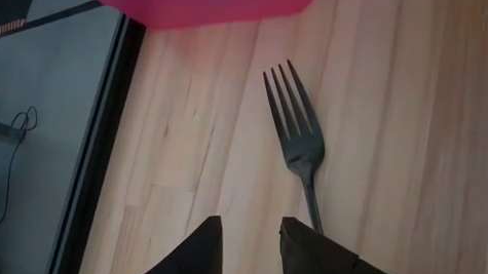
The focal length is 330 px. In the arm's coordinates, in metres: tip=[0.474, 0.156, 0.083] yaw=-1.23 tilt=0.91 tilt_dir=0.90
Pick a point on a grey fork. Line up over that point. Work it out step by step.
Grey fork: pixel (300, 153)
Spot straight below the gripper: (337, 263)
Offset right in the picture ≈ -0.010 m
Offset up in the picture ≈ 0.063 m
Picture right, in the arm's axes = (cos(yaw), sin(yaw)) = (cos(-1.23), sin(-1.23)) = (0.334, -0.942)
Picture up, in the arm's axes = (-sin(yaw), cos(yaw)) = (0.942, 0.334)
Move = offset right * picture right + offset up * picture up = -0.010 * (0.334, -0.942) + 0.063 * (0.942, 0.334) = (0.056, 0.030) m
Goal = tip + move = (0.474, 0.156) + (0.056, 0.030) = (0.530, 0.186) m
Distance to move = sqrt(0.056^2 + 0.030^2) = 0.064 m
Lined up before moving (within 0.02 m)? 0.064 >= 0.02, so no
